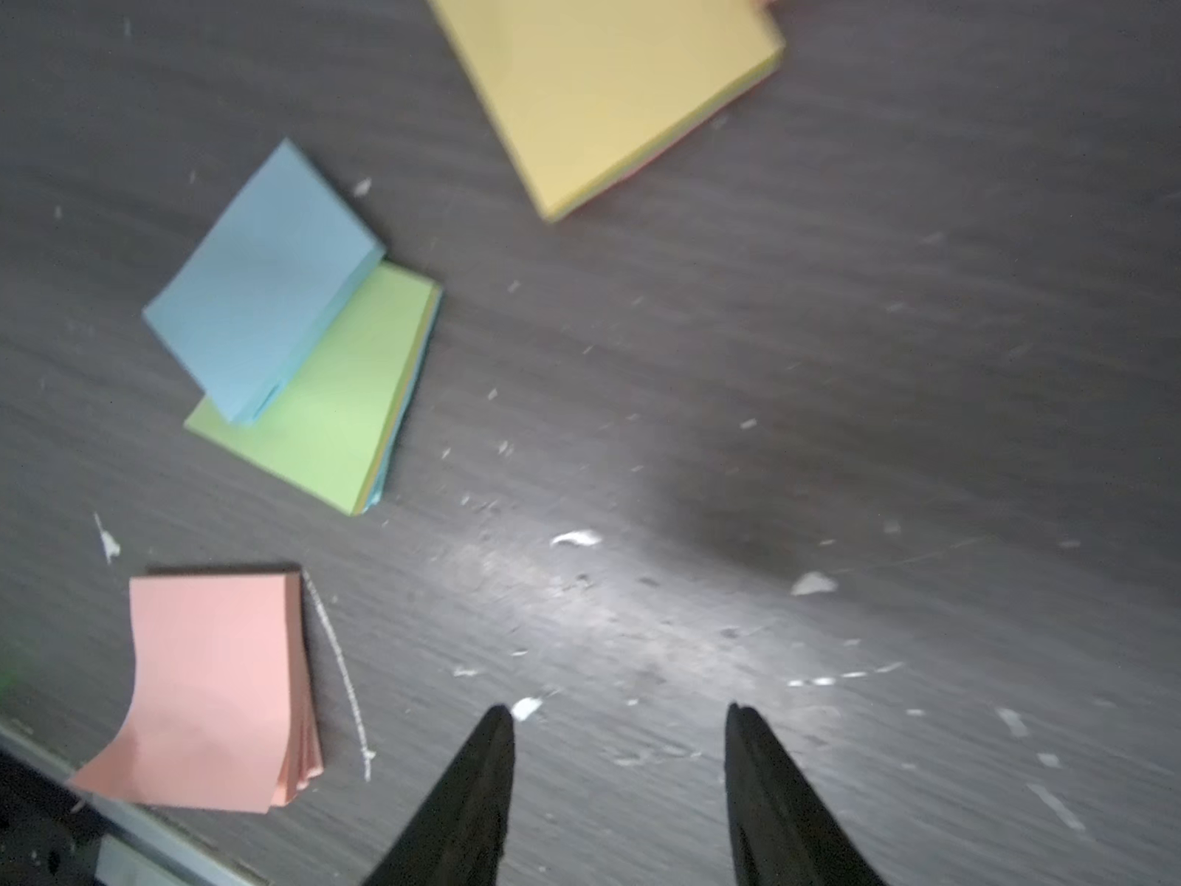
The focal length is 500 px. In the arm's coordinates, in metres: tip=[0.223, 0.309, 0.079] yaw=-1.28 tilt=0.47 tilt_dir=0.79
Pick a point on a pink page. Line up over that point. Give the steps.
Pink page: at (204, 746)
Spot straight below the gripper: (680, 608)
Gap right in the picture: about -0.175 m
Gap up in the picture: about -0.059 m
Picture right, in the arm's axes = (cos(yaw), sin(yaw)) = (cos(-1.28), sin(-1.28)) = (0.287, -0.958)
Picture up, in the arm's axes = (-sin(yaw), cos(yaw)) = (0.958, 0.287)
Move = gap right * picture right + gap up * picture up = -0.175 * (0.287, -0.958) + (-0.059) * (0.958, 0.287) = (-0.107, 0.151) m
New position = tip + move = (0.223, 0.309) + (-0.107, 0.151) = (0.116, 0.460) m
Length of the move = sqrt((-0.107)^2 + 0.151^2) = 0.185 m
Lined up before the move (within 0.02 m)? 0.185 >= 0.02, so no
